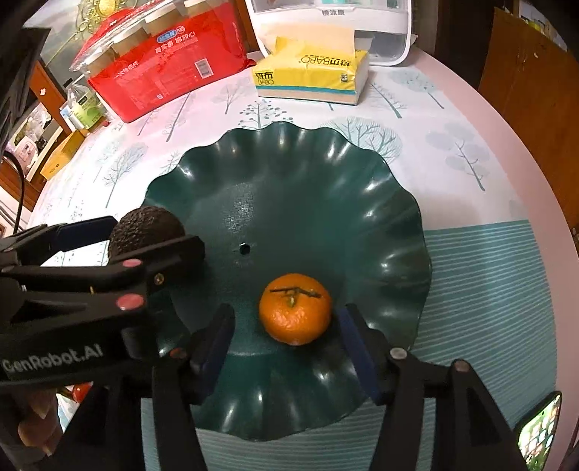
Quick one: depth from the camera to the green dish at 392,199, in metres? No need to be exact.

About 0.14 m

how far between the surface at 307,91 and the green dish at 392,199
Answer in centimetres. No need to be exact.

About 18 cm

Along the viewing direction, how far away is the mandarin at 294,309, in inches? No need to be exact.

About 4 in

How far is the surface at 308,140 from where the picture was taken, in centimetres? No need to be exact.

About 18 cm

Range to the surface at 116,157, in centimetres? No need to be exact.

About 29 cm

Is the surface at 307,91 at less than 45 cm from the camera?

Yes

